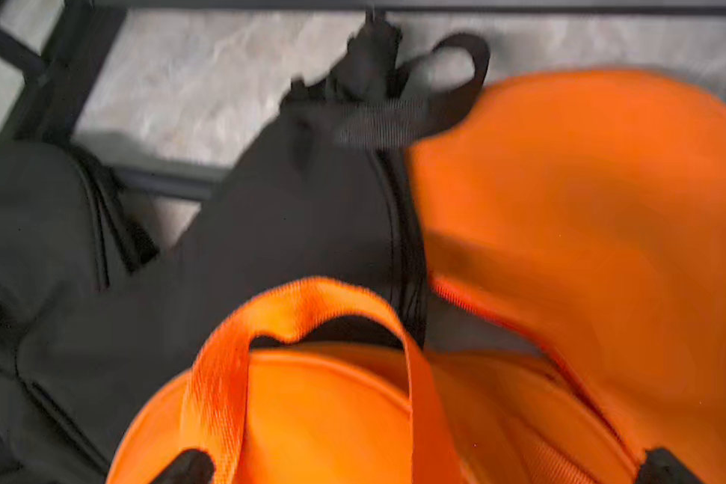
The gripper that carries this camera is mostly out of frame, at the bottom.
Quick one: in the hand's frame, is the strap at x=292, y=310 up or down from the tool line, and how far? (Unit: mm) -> 55 mm down
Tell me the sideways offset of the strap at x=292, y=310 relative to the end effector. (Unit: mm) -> 54 mm left
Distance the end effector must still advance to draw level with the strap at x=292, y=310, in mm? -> about 113 mm
